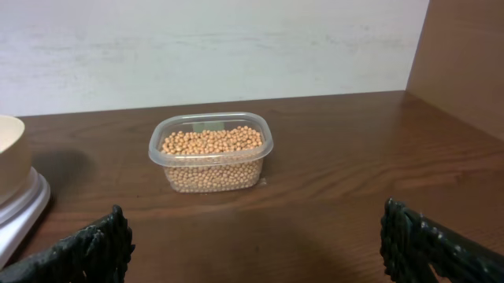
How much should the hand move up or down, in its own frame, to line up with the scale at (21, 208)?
down: 4.7 in
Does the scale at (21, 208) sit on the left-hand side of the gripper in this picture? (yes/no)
yes
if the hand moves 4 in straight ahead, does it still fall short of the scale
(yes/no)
yes
